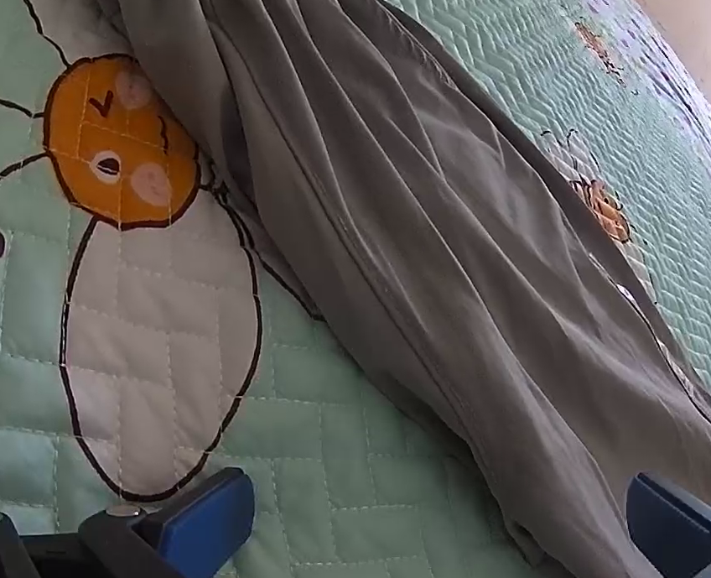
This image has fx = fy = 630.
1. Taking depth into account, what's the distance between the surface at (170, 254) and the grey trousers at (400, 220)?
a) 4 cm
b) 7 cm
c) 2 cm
b
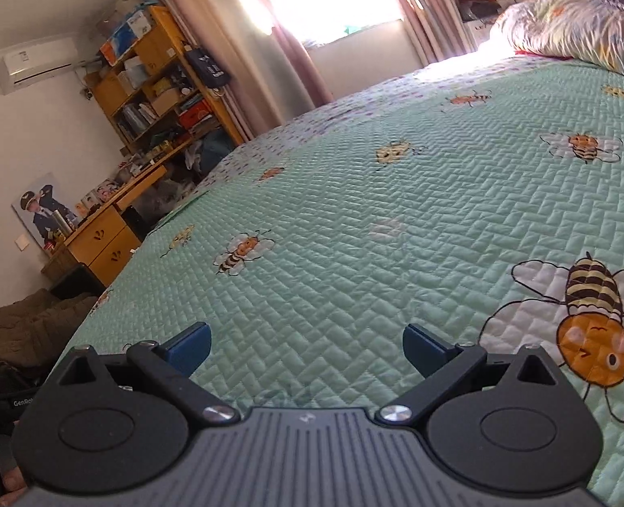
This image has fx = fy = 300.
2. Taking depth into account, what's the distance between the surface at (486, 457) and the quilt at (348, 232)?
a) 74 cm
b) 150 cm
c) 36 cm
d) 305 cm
c
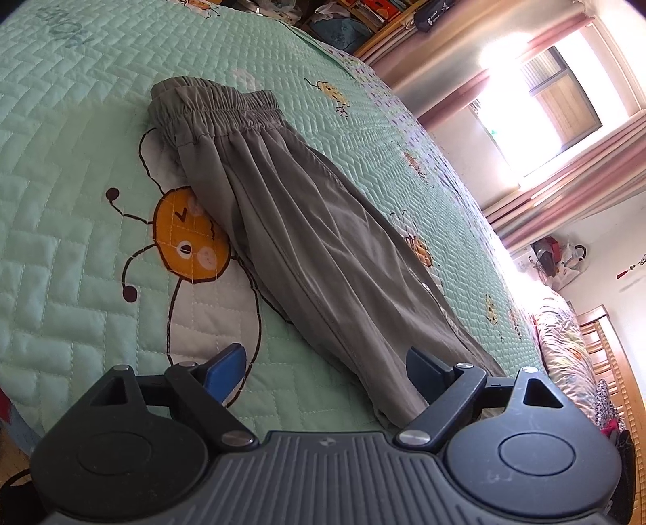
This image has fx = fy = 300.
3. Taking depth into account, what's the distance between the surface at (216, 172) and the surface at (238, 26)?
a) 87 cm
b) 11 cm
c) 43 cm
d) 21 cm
c
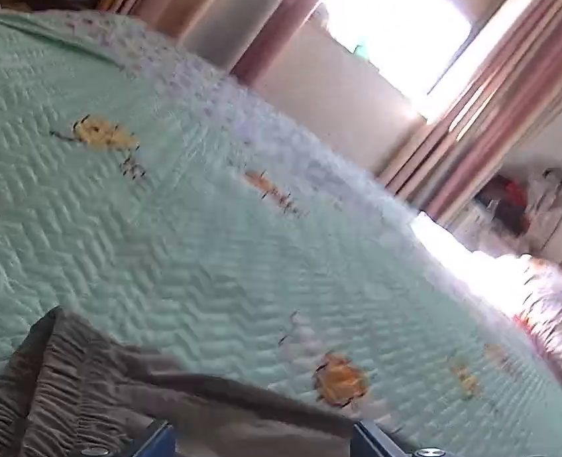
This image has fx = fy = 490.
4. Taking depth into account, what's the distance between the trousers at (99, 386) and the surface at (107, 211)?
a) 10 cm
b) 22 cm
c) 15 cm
b
